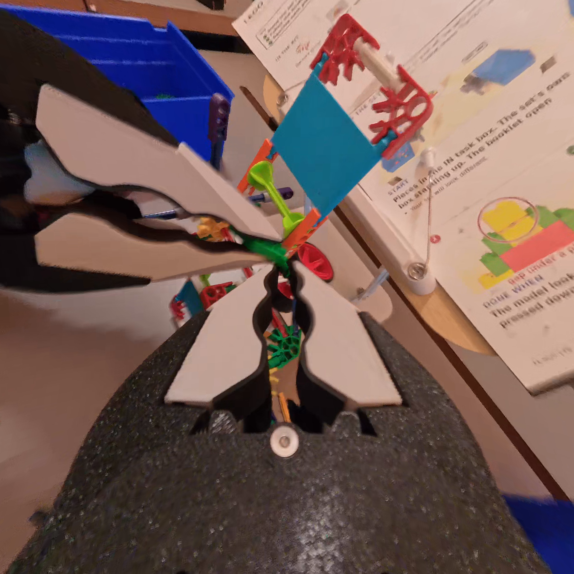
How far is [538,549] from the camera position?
0.20 meters

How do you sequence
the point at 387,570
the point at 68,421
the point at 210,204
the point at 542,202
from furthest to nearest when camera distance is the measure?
the point at 68,421, the point at 542,202, the point at 210,204, the point at 387,570

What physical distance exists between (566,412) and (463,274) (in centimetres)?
39.9

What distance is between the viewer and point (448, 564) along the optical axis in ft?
0.12

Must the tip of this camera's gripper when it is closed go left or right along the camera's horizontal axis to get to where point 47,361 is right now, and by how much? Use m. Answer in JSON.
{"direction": "left", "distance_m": 0.228}

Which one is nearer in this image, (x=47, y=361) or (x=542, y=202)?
(x=542, y=202)

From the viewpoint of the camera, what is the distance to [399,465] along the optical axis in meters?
0.05

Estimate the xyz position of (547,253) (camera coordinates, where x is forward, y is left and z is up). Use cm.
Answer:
(14.5, -15.7, 2.0)

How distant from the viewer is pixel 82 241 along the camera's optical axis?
0.324ft

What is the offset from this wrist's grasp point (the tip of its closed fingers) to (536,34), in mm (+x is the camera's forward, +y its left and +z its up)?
(6, -163, 151)

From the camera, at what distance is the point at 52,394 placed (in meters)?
0.22

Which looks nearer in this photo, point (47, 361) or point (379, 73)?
point (379, 73)

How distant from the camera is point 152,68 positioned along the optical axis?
422 mm

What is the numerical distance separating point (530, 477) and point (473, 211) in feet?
1.17

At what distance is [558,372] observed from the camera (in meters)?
0.14

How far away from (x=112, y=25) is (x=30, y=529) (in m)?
0.60

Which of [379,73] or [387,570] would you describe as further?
[379,73]

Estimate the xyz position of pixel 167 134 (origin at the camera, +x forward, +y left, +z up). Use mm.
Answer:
(92, 46, 58)

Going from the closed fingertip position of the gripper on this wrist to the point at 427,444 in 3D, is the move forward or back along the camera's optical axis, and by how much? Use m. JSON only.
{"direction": "back", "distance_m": 0.098}

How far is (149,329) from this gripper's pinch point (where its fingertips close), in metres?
0.20

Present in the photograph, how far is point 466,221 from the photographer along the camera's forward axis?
16.5 cm

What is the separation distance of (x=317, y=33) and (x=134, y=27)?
345 millimetres

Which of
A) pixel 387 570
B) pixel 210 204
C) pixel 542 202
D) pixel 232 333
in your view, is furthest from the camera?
pixel 542 202

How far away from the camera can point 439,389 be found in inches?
2.64

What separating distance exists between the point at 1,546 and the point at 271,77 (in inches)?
17.77

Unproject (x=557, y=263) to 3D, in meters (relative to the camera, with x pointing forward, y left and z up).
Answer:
(0.142, -0.160, 0.014)

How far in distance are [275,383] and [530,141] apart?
0.943ft
